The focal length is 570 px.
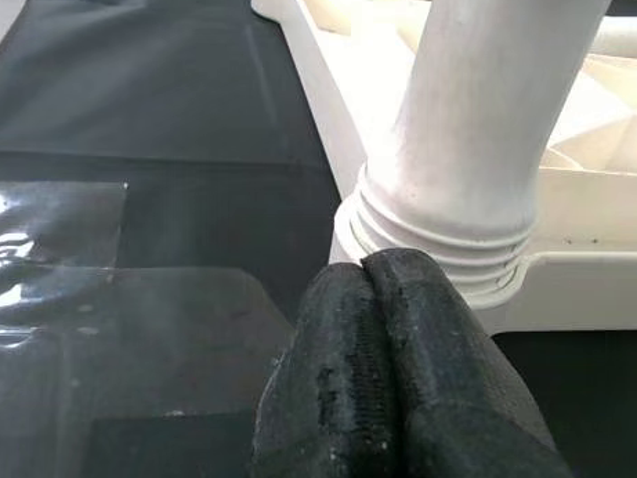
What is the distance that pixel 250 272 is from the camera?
0.649ft

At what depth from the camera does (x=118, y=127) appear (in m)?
0.263

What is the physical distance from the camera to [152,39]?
34.9cm

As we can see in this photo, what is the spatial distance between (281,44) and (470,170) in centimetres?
26.5

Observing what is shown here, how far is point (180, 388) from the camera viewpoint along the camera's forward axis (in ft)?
0.513

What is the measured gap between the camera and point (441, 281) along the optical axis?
78 millimetres

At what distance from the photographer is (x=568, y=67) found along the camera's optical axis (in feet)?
0.431

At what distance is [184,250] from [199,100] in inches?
4.92

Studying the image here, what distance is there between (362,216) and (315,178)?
0.096 meters

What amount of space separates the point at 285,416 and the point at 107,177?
19.2 centimetres

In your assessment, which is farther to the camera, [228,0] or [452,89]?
[228,0]

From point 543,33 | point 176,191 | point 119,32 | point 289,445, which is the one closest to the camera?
point 289,445

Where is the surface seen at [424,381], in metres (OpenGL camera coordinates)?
(0.012, -0.016, -0.062)

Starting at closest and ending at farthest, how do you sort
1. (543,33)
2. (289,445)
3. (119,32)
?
(289,445) < (543,33) < (119,32)

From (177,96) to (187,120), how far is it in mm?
28

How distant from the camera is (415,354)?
0.214ft

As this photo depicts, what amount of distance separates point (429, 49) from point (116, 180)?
146 millimetres

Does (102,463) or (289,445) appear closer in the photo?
(289,445)

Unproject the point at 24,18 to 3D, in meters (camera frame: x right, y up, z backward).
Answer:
(-0.184, 0.138, -0.342)

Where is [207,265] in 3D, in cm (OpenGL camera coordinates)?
(-3.9, -0.9, -19.7)

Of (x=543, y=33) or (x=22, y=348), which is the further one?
(x=22, y=348)

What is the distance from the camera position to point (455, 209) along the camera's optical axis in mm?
149

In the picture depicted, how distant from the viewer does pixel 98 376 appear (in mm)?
156
